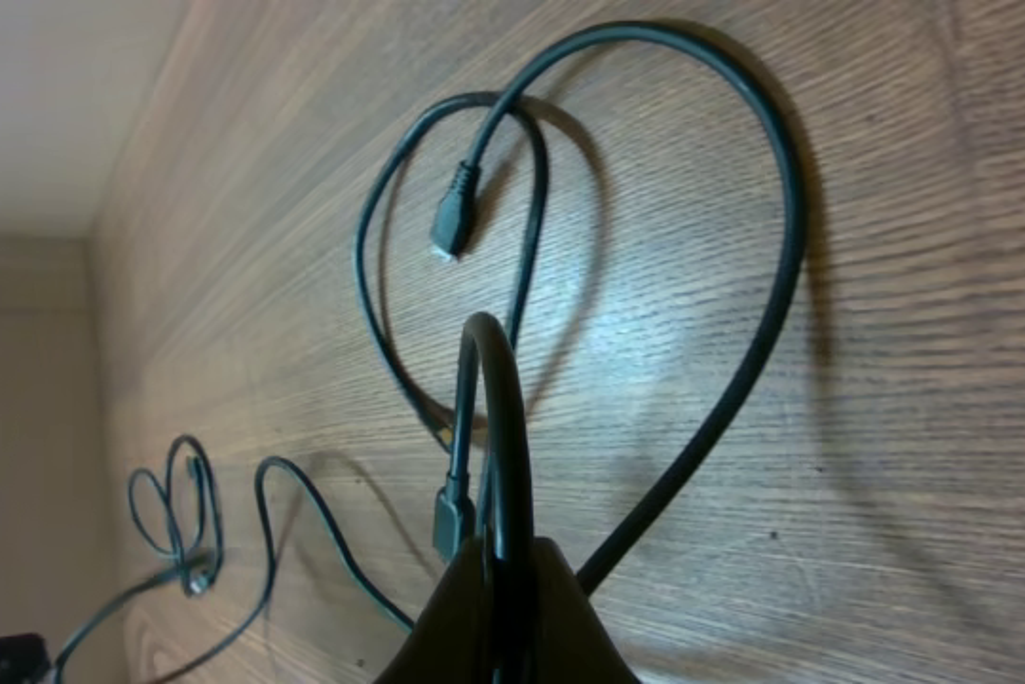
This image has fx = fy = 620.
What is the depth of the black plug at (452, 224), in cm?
26.7
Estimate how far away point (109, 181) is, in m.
0.783
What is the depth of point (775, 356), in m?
0.169
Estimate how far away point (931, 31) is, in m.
0.138
